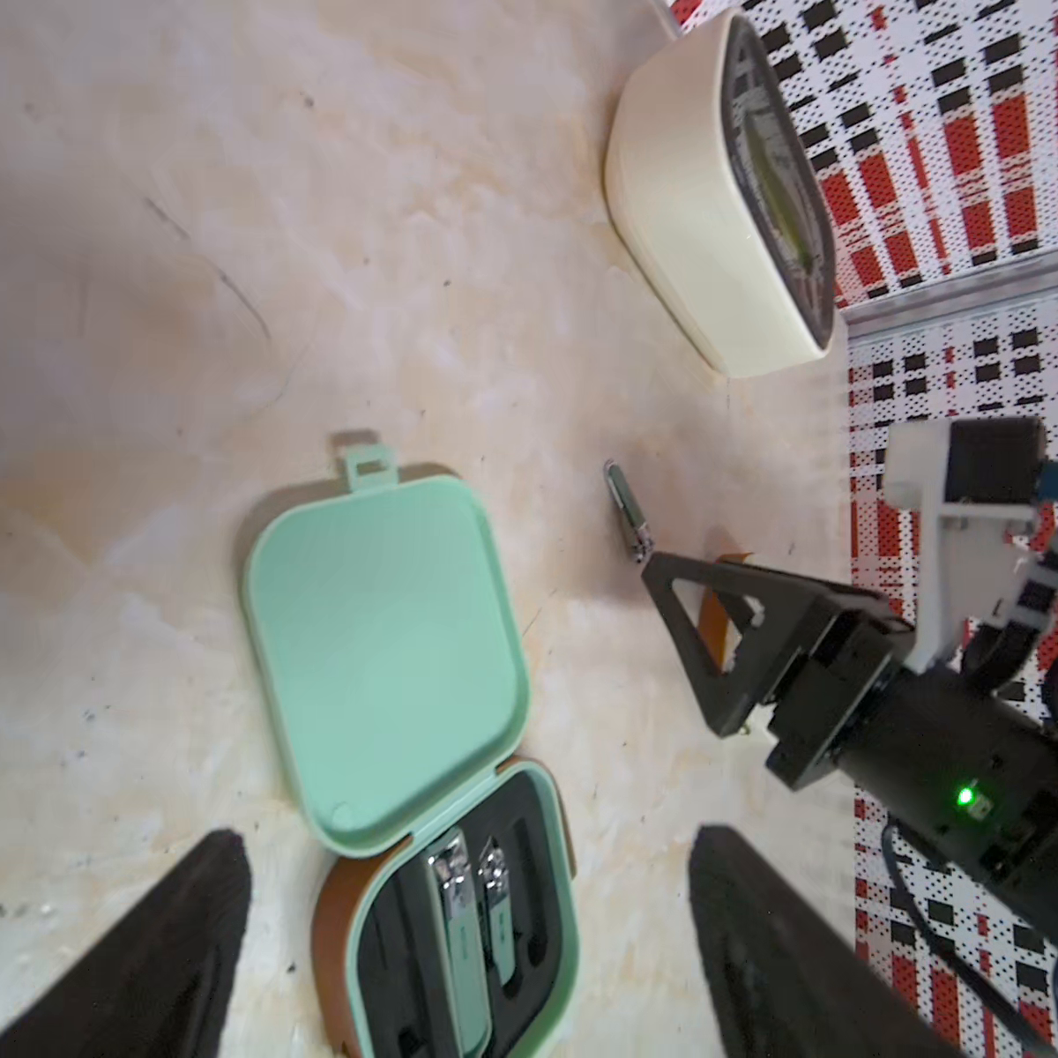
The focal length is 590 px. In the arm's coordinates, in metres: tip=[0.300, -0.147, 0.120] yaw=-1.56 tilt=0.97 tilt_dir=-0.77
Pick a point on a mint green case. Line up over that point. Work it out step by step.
Mint green case: pixel (373, 585)
Going straight down, the gripper lands at: (200, 759)
Error right in the image: about 0.055 m
Error up in the image: about 0.046 m
Image right, in the arm's axes = (cos(yaw), sin(yaw)) = (cos(-1.56), sin(-1.56)) = (0.011, -1.000)
Image up, in the arm's axes = (-sin(yaw), cos(yaw)) = (1.000, 0.011)
Move = error right * image right + error up * image up = 0.055 * (0.011, -1.000) + 0.046 * (1.000, 0.011) = (0.047, -0.054) m
Target = tip + move = (0.300, -0.147) + (0.047, -0.054) = (0.347, -0.201) m
Length of the move = sqrt(0.047^2 + (-0.054)^2) = 0.072 m
Lined up before the move (within 0.02 m)? 0.072 >= 0.02, so no
